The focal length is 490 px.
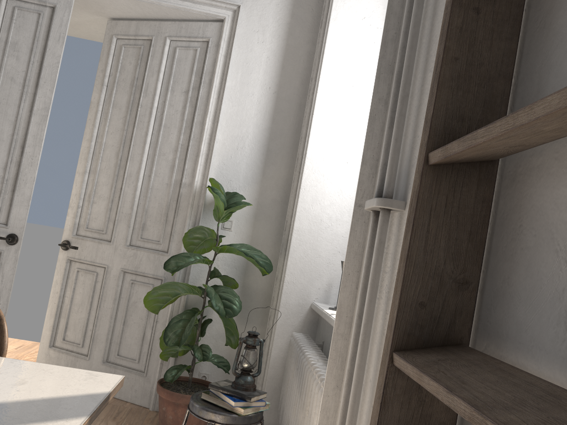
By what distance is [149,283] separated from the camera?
353 centimetres

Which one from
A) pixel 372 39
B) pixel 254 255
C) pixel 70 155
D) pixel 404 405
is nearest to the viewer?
pixel 404 405

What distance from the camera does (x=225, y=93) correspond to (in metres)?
3.55

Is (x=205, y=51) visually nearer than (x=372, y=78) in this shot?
No

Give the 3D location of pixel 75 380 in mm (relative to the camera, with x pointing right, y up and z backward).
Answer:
(-565, -444, -1330)

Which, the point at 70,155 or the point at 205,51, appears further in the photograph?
the point at 70,155

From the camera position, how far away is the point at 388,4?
1320 millimetres

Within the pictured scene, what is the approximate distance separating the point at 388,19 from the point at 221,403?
164 centimetres

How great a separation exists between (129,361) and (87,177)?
1432mm

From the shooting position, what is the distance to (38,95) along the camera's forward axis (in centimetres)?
344

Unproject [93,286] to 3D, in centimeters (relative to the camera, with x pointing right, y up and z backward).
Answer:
(-142, -52, -366)

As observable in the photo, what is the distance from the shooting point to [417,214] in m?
0.63

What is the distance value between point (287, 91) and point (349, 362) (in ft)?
9.21

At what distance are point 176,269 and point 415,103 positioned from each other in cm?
215

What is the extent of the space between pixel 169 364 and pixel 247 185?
136 cm

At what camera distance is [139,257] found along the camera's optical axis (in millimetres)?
3556

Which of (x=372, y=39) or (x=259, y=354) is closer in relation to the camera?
(x=259, y=354)

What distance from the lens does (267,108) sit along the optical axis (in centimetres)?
357

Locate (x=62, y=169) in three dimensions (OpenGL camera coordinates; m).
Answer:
(-18.85, 4.02, -41.84)

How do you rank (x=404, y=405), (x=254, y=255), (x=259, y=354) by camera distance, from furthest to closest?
(x=254, y=255)
(x=259, y=354)
(x=404, y=405)

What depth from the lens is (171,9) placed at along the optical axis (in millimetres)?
3590

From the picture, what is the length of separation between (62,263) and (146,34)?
6.13 ft

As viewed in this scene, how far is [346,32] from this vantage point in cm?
327
